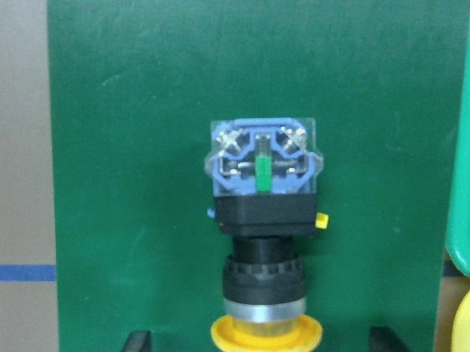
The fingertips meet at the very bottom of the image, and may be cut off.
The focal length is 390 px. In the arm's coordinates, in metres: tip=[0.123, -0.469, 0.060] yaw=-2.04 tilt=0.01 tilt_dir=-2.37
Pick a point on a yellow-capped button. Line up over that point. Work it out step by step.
Yellow-capped button: pixel (263, 242)
Where the gripper would land: (259, 343)
Error right in the image ≈ -0.001 m
Error up in the image ≈ 0.049 m
Image right, in the arm's axes = (cos(yaw), sin(yaw)) = (cos(-2.04), sin(-2.04)) = (-0.452, -0.892)
Image up, in the arm's axes = (-sin(yaw), cos(yaw)) = (0.892, -0.452)
Move = error right × image right + error up × image up = -0.001 × (-0.452, -0.892) + 0.049 × (0.892, -0.452) = (0.044, -0.021) m
New position = tip + move = (0.123, -0.469) + (0.044, -0.021) = (0.167, -0.490) m
Distance to move = √(0.044² + (-0.021)²) = 0.049 m
Lined up before moving (within 0.02 m)? 0.049 ≥ 0.02, so no
